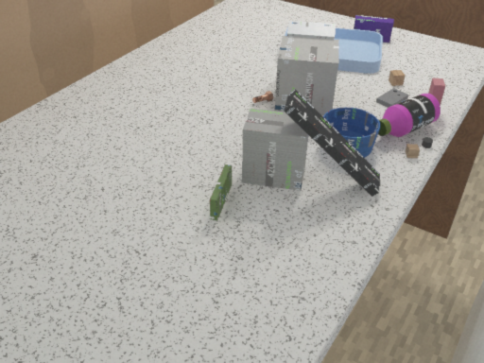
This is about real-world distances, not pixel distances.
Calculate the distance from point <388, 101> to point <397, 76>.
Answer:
3.6 inches
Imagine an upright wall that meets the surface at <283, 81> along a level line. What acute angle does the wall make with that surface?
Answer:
0 degrees
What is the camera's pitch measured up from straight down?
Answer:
51 degrees
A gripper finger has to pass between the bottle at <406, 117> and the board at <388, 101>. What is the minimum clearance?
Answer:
1.6 inches
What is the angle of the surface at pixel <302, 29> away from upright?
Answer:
66 degrees
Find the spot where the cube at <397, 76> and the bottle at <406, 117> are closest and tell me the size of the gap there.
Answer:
4.6 inches
